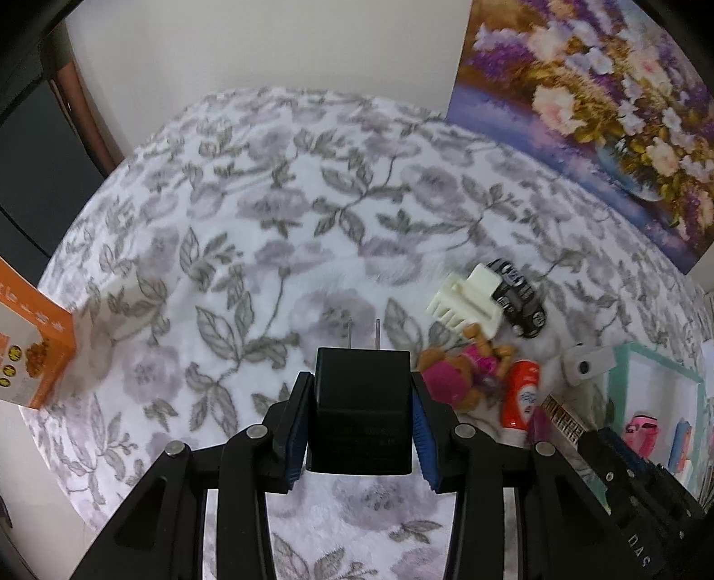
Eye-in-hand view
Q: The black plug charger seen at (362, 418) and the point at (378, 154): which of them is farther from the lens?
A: The point at (378, 154)
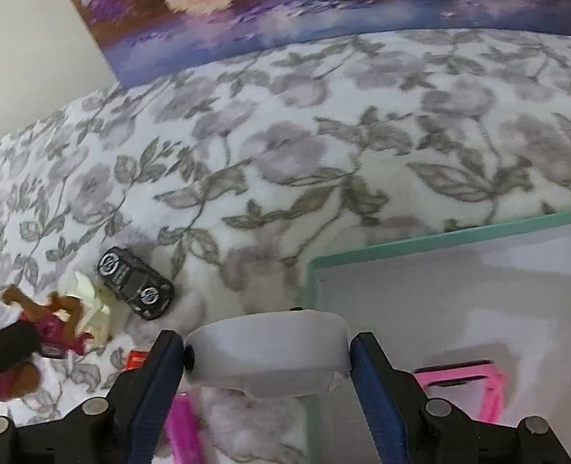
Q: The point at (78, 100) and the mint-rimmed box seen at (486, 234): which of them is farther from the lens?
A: The point at (78, 100)
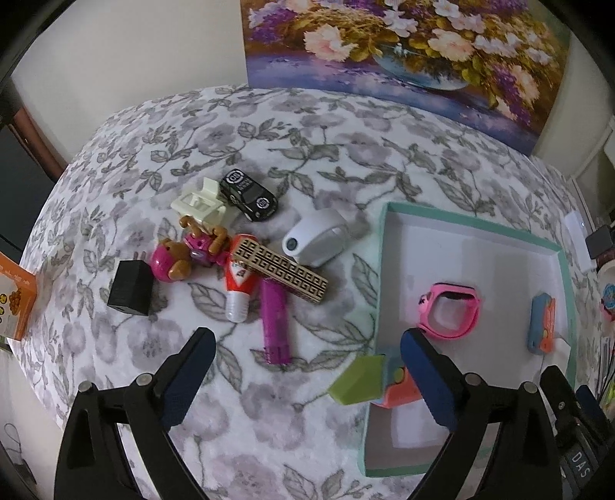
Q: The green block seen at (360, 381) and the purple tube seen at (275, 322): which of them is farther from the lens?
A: The purple tube
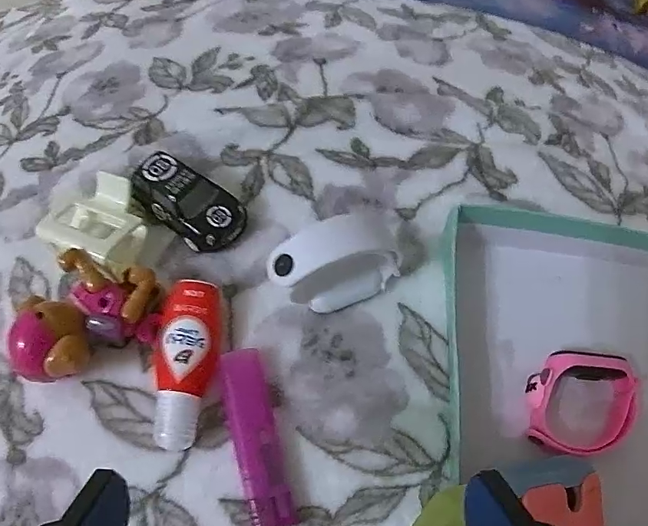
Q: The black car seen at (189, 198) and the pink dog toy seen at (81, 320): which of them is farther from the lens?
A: The black car
